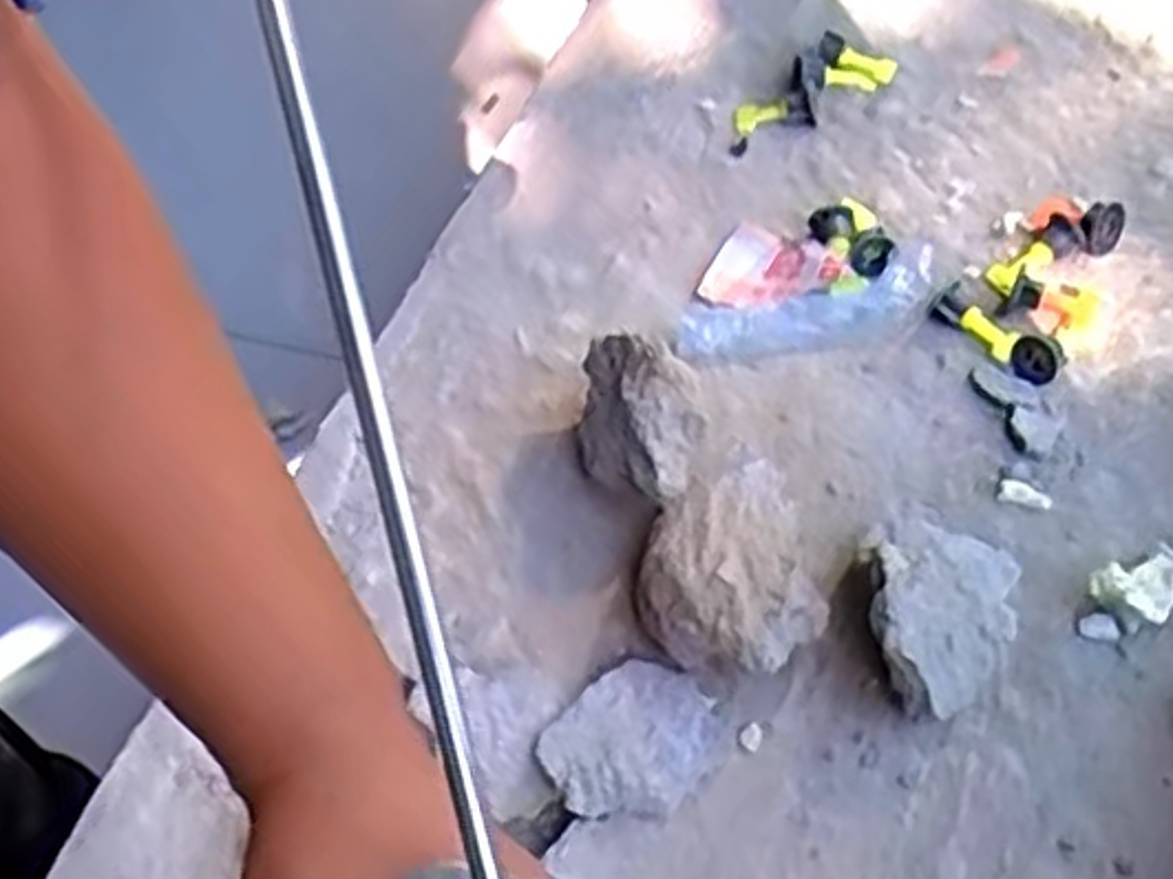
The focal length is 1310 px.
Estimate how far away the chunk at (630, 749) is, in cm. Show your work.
Opposite edges: (567, 810), (696, 681)
True size: about 9.2 cm
Size in pixels = sqrt((696 - 567)^2 + (810 - 681)^2) = 182 px
Depth = focal length * true size / size in pixels = 1310 * 9.2 / 182 = 66.2 cm
